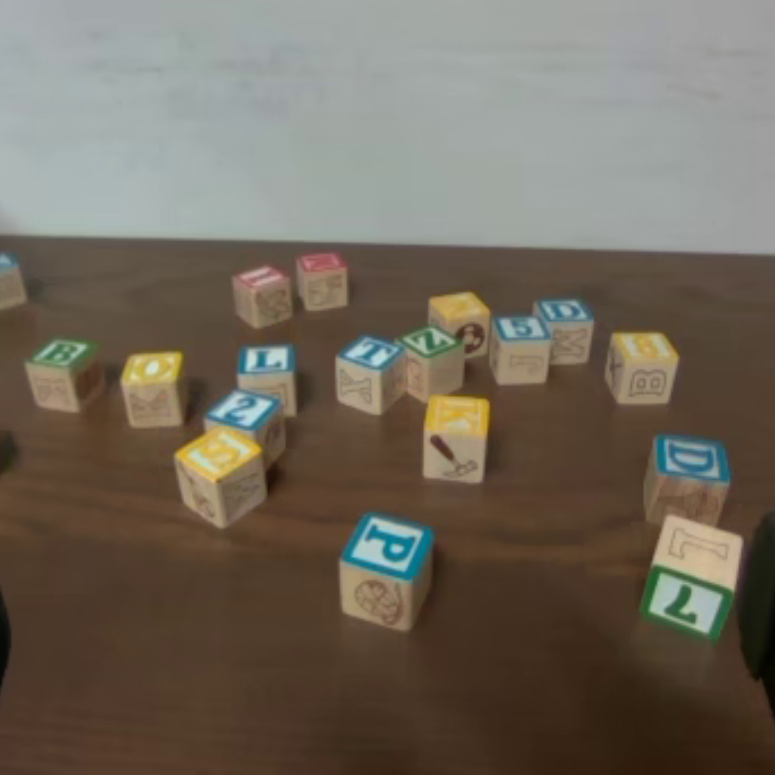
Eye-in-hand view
Prompt: Quick one: left or right to line the gripper up with the baseball-face cube at pixel (218, 461)? Answer in JSON.
Response: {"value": "left"}

Prompt: If the robot picked up the block at pixel (388, 549), would it need to carry it left or right to reach the baseball-face cube at pixel (218, 461)? Answer in JSON.
Response: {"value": "left"}

Prompt: Along the gripper's pointing axis, does a displacement of 3 inches bring the fingertips beyond the plane level with the block at pixel (388, 549)? Answer in JSON.
Response: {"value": false}

